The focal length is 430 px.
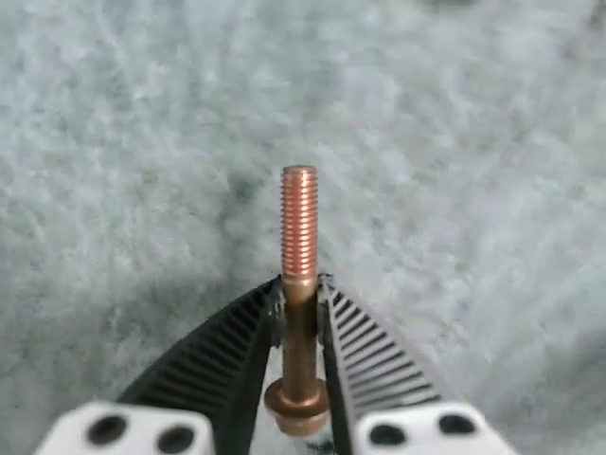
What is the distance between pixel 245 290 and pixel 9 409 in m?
0.123

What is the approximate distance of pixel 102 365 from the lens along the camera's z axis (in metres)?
0.174

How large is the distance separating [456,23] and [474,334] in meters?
0.117

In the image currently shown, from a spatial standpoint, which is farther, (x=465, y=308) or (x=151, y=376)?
(x=465, y=308)

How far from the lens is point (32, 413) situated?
0.187 metres

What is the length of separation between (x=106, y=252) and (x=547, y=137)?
15.2 cm

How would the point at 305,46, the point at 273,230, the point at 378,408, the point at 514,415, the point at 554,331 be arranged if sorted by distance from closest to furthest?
1. the point at 378,408
2. the point at 305,46
3. the point at 273,230
4. the point at 554,331
5. the point at 514,415

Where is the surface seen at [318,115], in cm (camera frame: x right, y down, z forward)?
(0.5, -3.4, 13.1)

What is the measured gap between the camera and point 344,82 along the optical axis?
127mm

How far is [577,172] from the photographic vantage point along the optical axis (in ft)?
0.470

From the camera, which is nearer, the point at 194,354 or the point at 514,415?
the point at 194,354

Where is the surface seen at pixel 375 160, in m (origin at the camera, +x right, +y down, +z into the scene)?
(0.023, -0.021, 0.138)

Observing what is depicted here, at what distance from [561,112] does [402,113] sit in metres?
0.050

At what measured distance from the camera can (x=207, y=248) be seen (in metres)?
0.151

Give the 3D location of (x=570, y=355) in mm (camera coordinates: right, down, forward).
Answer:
(115, 55, 184)

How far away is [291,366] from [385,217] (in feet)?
0.193

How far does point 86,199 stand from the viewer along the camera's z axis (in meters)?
0.141

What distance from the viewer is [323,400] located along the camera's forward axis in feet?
0.412

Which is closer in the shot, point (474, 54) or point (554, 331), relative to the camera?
point (474, 54)

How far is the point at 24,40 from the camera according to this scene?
0.394 ft

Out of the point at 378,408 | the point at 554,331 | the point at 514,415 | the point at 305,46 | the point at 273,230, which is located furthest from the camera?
the point at 514,415

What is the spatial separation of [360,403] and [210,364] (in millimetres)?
34

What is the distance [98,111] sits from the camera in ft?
0.423
